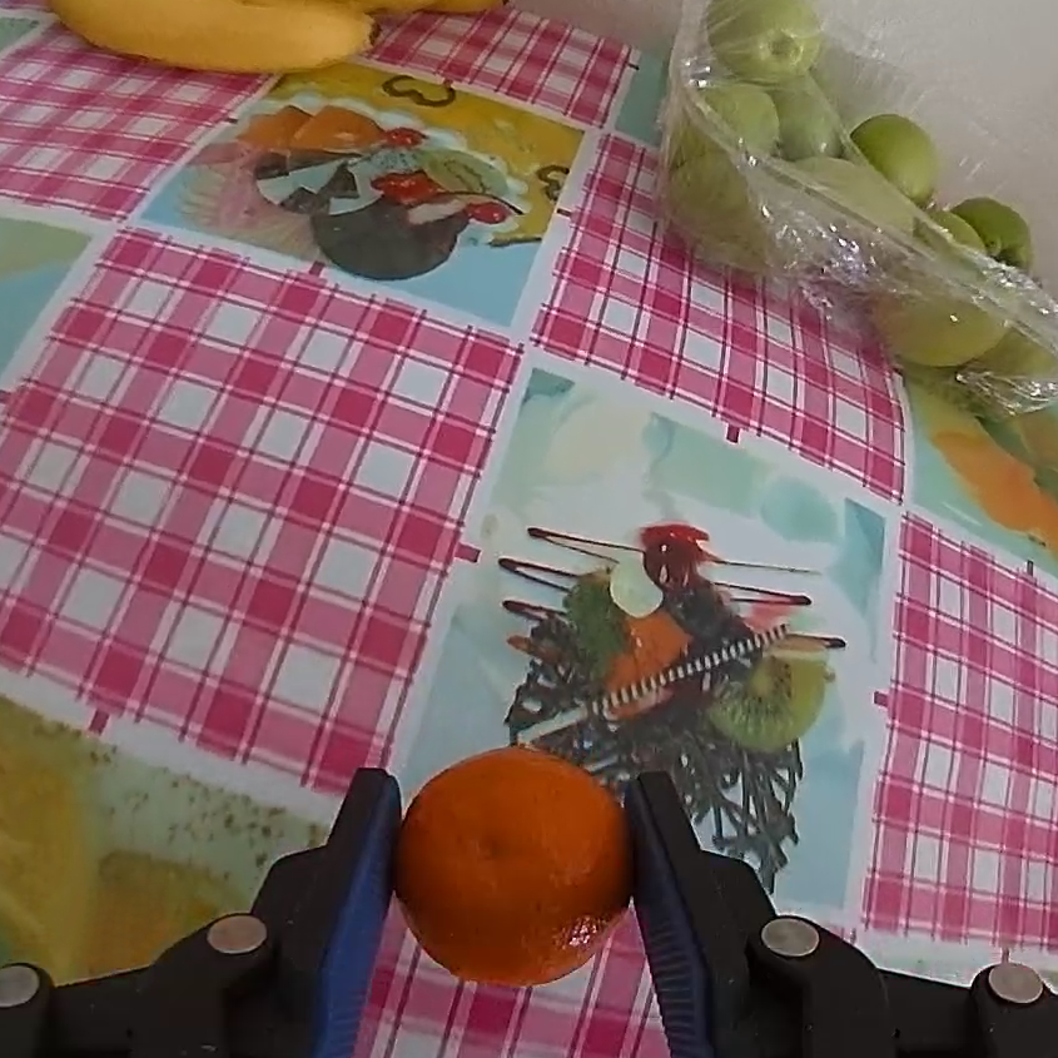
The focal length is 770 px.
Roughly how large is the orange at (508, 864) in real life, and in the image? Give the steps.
Real span: about 3.4 cm
Edges: (396, 853), (631, 877)
Apparent span = sqrt((631 - 396)^2 + (877 - 853)^2) = 236 px
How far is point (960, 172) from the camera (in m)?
0.26
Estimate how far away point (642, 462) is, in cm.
19.5
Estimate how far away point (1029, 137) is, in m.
0.25
